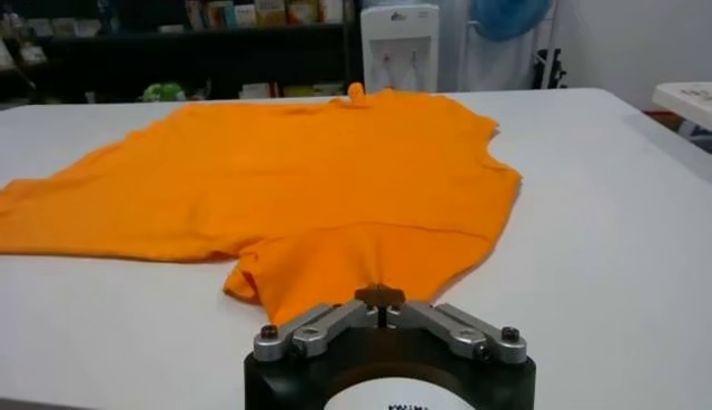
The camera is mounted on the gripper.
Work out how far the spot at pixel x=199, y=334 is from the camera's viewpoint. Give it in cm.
Roughly 22.6 centimetres.
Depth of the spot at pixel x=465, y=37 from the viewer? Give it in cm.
Roughly 140.3 centimetres.
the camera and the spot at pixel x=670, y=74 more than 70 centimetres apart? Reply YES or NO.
YES.
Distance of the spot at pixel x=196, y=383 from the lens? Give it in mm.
Roughly 198 millimetres.
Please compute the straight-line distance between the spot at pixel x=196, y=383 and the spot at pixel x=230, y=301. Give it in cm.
Roughly 6.0 centimetres.
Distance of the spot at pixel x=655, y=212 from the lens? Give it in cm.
Roughly 29.8 centimetres.
